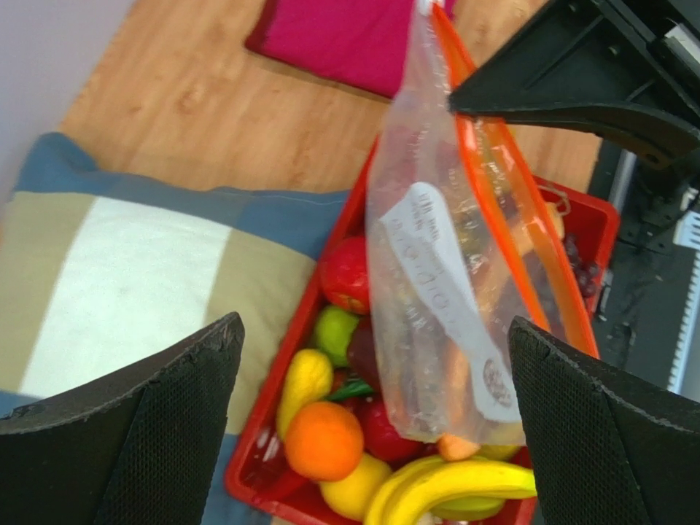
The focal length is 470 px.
camera depth of the bag @ (414, 331):
0.290 m
further back: point (550, 354) or point (418, 70):
point (418, 70)
the bag @ (414, 331) to point (677, 341) dist:
0.443 m
